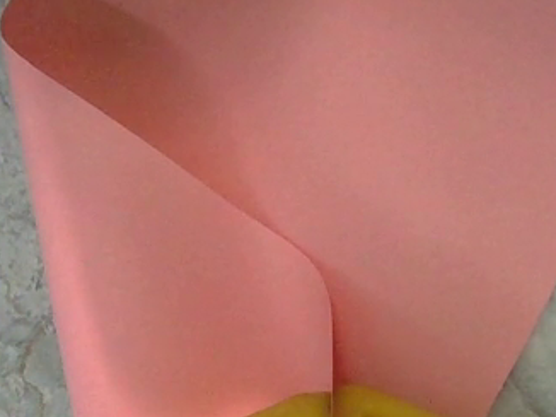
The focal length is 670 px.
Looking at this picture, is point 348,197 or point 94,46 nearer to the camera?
point 348,197

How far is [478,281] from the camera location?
0.088 m

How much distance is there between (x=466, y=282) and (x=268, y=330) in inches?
1.20

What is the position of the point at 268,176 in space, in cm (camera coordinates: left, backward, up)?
(0.1, -10.1, 0.5)

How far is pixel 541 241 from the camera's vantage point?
0.084 meters

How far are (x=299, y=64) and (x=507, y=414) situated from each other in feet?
0.187

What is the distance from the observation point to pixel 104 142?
114mm

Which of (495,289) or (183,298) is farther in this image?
(183,298)

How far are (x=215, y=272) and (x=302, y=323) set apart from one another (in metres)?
0.016

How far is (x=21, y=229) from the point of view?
0.414 ft

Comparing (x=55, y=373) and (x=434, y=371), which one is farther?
(x=55, y=373)

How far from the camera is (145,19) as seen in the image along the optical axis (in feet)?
0.366

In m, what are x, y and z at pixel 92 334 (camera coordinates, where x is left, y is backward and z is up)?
(0.030, -0.113, -0.020)

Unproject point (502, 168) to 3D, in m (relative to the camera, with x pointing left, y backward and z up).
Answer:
(-0.030, -0.086, 0.005)

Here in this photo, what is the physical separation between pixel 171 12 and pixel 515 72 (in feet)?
0.185

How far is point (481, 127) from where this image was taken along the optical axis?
0.086 meters

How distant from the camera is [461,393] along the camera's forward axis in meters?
0.089

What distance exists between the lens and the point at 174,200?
0.109 metres

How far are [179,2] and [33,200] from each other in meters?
0.045

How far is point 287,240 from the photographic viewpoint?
10.0cm

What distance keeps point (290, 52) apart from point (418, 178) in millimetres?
27
